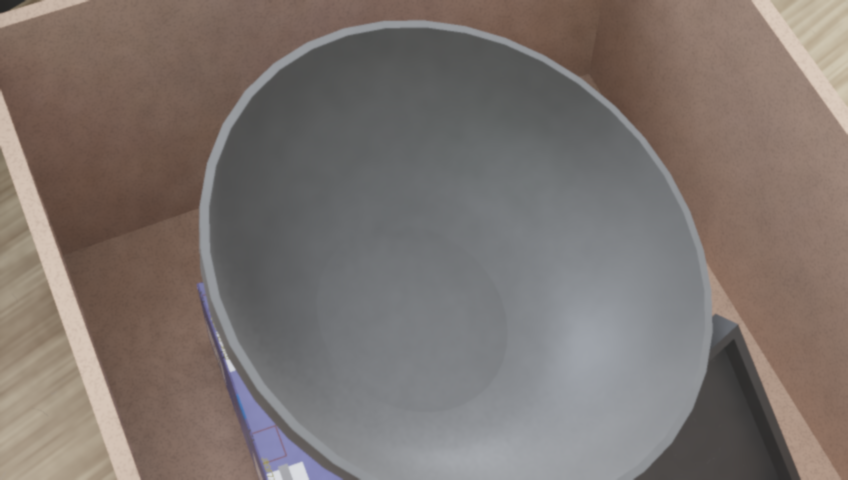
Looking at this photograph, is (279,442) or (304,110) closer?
(304,110)

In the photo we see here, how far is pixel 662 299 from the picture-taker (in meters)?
0.553

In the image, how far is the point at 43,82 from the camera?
61.0cm

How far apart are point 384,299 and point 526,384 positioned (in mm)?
63

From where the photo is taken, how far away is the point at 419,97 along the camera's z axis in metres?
0.568

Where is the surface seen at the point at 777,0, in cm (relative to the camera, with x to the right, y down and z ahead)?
(19.5, -13.2, 81.2)

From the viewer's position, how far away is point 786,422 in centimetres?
67.5

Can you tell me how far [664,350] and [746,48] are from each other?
0.142 metres

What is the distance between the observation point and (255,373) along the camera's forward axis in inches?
18.11

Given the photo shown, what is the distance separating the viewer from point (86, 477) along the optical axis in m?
0.659

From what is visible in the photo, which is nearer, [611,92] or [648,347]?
[648,347]

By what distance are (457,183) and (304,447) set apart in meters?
0.155

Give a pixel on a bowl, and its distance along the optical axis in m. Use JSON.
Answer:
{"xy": [452, 262], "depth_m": 0.572}

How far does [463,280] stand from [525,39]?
199mm

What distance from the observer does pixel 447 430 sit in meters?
0.538

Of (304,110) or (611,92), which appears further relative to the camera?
(611,92)

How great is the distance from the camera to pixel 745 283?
0.685m

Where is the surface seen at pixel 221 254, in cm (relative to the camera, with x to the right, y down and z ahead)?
(-7.0, 0.5, 50.7)
